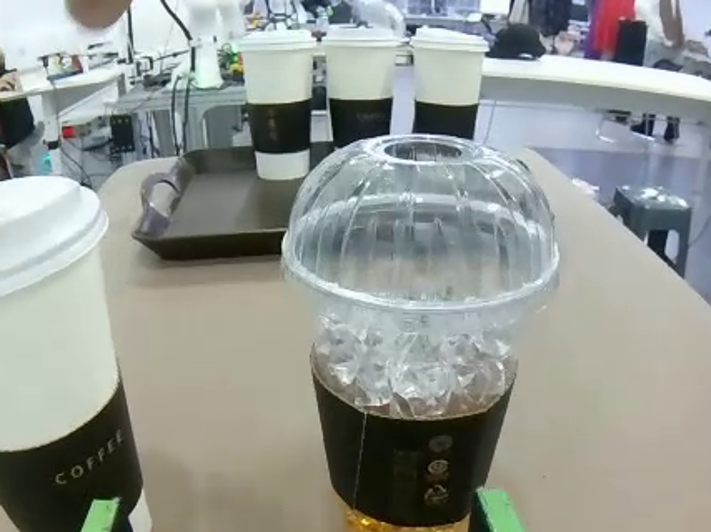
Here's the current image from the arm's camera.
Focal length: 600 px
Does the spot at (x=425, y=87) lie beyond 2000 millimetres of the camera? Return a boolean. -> False
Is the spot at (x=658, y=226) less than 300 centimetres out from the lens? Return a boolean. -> True
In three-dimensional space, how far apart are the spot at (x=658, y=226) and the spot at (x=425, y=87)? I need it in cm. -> The distance is about 180.1 centimetres.
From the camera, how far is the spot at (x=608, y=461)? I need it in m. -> Its depth is about 0.296 metres.
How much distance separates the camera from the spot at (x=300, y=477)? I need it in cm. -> 29.4 centimetres or so.
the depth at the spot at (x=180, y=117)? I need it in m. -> Depth: 2.216 metres.
